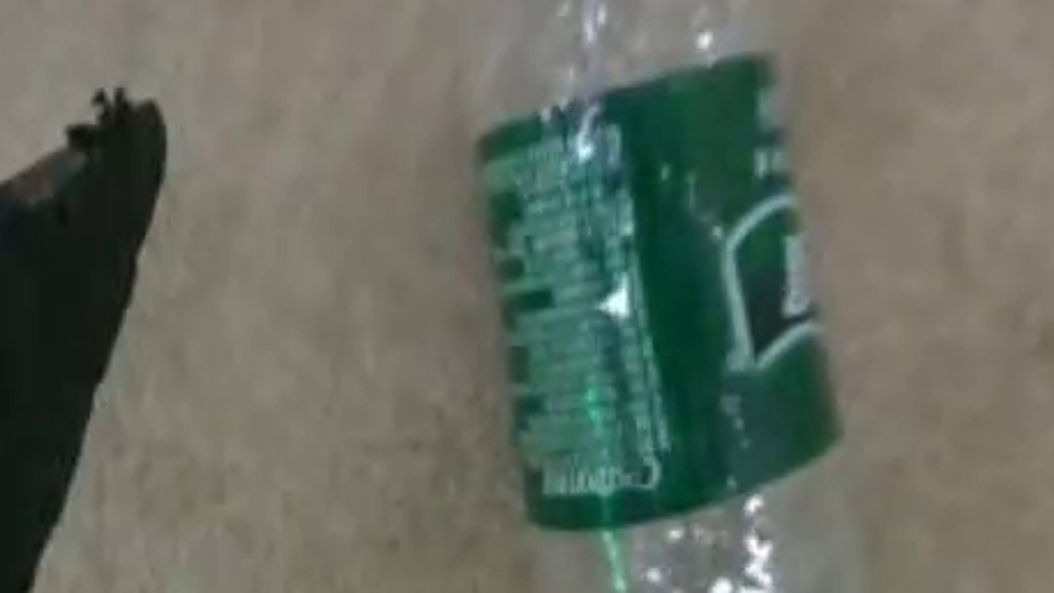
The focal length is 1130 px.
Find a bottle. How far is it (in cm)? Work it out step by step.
Position in the image: (674, 428)
Edges: (510, 392), (819, 339)
Size in pixels = sqrt((819 - 510)**2 + (392 - 339)**2) = 314 px
True size ~ 5.4 cm
Distance from the camera = focal length * true size / size in pixels = 1130 * 5.4 / 314 = 19.4 cm
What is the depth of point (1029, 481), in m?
0.25
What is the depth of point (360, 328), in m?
0.24
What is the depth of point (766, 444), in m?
0.19
